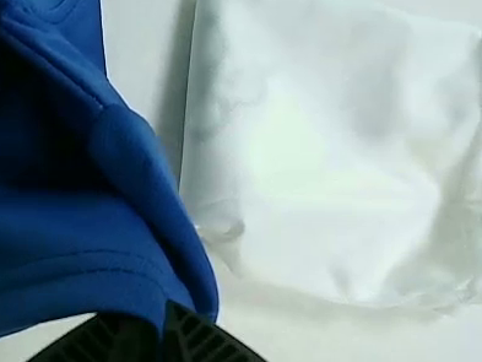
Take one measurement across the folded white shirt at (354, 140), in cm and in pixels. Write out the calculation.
Real size ~ 13.4 cm
Edges: (338, 302), (369, 0)
Size in pixels = sqrt((369 - 338)**2 + (302 - 0)**2) = 304 px
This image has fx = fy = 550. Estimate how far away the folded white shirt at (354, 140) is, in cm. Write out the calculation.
Depth = focal length * real size / size in pixels = 550 * 13.4 / 304 = 24.2 cm
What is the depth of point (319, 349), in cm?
25.2
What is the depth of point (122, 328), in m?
0.122
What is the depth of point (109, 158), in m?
0.155
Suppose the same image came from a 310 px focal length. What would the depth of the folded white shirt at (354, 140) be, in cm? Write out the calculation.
Depth = focal length * real size / size in pixels = 310 * 13.4 / 304 = 13.7 cm
